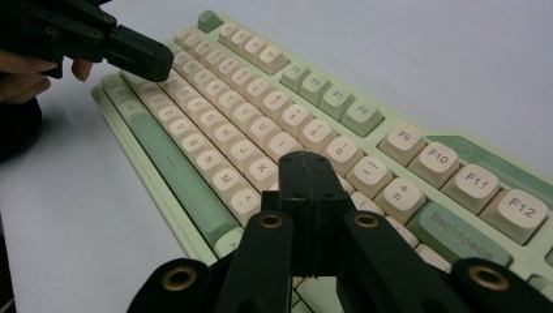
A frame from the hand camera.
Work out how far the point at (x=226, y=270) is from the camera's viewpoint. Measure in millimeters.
62
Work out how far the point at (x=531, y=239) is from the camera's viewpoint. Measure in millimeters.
119
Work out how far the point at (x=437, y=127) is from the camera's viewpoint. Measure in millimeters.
195
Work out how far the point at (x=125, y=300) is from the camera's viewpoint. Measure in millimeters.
155
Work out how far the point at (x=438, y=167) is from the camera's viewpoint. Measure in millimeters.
135
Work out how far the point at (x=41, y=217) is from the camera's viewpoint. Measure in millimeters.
198
